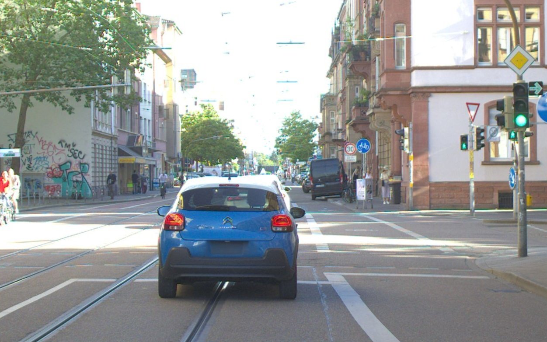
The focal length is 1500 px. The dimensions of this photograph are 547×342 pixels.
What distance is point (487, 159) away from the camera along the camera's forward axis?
5970 cm

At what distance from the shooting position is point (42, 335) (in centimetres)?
1416

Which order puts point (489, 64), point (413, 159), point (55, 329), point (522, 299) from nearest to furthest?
point (55, 329) < point (522, 299) < point (489, 64) < point (413, 159)

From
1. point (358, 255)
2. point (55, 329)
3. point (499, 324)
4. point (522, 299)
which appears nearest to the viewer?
point (55, 329)

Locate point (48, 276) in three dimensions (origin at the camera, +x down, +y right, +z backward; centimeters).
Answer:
(154, -331, -2199)

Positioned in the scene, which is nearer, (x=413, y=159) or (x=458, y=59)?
(x=458, y=59)

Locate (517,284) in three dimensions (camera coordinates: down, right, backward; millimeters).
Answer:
(1602, 3465, -21283)

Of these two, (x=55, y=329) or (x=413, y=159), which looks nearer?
(x=55, y=329)

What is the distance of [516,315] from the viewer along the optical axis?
54.4ft

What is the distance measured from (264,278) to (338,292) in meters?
1.52

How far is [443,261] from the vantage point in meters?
26.1

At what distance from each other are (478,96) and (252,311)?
3848 centimetres

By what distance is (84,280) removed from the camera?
2063 cm

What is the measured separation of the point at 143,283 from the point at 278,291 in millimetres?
2025

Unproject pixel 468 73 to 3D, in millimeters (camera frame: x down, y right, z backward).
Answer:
(-3846, 7756, -59760)

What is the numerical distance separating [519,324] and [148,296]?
4967mm

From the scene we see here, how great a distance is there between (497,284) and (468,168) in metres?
38.8

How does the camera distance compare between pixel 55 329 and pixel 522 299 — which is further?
pixel 522 299

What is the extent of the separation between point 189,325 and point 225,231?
8.92 feet

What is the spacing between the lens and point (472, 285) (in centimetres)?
2110

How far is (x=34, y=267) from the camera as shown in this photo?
2426cm

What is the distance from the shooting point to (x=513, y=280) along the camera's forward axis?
22.0 m

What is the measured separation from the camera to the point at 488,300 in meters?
18.6
